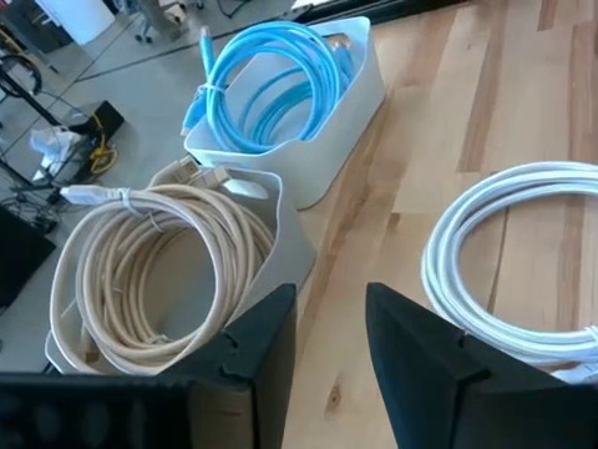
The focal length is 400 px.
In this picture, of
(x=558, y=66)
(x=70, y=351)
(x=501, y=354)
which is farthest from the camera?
(x=558, y=66)

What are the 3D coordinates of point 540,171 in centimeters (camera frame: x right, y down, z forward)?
(18.8, -4.1, 31.9)

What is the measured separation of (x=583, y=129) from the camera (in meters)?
0.355

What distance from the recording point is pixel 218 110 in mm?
425

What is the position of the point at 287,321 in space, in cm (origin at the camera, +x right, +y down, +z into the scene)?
(-0.3, 2.1, 8.6)

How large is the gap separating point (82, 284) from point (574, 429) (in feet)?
1.103

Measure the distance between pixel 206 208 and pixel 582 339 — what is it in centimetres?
27.9

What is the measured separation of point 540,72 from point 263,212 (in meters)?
0.318

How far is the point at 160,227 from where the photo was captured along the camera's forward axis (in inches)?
13.70

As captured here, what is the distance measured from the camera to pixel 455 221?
0.319 meters

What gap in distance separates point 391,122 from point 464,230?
178 mm

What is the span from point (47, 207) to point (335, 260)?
2701mm

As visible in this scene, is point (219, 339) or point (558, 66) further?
point (558, 66)

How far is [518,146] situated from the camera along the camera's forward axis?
0.370 m

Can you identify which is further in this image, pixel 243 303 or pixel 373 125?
pixel 373 125

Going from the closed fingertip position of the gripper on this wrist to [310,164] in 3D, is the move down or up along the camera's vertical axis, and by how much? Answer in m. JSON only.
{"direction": "up", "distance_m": 0.077}

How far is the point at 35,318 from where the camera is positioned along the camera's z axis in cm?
190.5

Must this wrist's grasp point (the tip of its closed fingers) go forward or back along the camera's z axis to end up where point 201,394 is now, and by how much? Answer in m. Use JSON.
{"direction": "back", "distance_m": 0.069}

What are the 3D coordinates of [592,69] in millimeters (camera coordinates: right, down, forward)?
(279, -148, 391)

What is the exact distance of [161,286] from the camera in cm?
36.0

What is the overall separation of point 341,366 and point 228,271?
0.385 feet

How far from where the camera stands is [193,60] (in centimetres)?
306.9

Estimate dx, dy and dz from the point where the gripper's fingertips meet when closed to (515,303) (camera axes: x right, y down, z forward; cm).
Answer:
(14.8, 3.6, 18.2)

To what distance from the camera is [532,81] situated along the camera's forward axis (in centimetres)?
41.5

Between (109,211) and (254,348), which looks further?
(109,211)

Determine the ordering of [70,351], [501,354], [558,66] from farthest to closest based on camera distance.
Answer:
[558,66]
[70,351]
[501,354]

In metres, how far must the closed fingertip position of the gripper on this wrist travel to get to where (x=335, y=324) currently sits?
0.244
